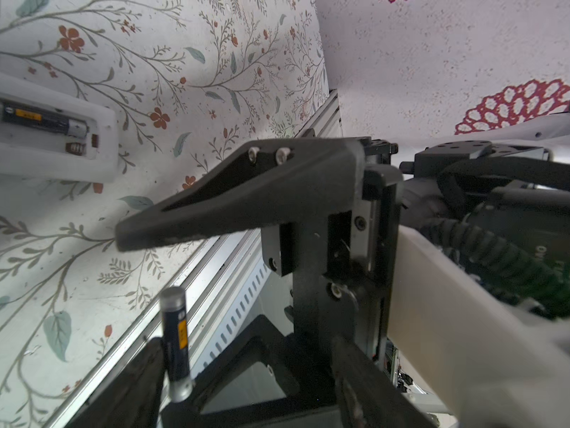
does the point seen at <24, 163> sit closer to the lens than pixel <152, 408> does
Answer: no
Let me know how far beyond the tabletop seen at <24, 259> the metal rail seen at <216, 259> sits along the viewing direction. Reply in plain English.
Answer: Subtracting the depth of the tabletop seen at <24, 259> from that of the metal rail seen at <216, 259> gives 14.6 centimetres.
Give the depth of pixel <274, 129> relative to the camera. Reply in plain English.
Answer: From where the picture was taken, pixel <274, 129> is about 37.5 centimetres away.
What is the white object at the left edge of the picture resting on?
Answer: A floral-patterned surface
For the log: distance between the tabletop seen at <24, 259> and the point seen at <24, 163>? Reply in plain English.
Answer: From the tabletop seen at <24, 259> to the point seen at <24, 163> it is 5.6 centimetres.
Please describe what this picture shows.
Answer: A black robotic gripper is positioned by a battery near the edge of a surface with a floral pattern, and a white object with an open compartment lies on that surface.
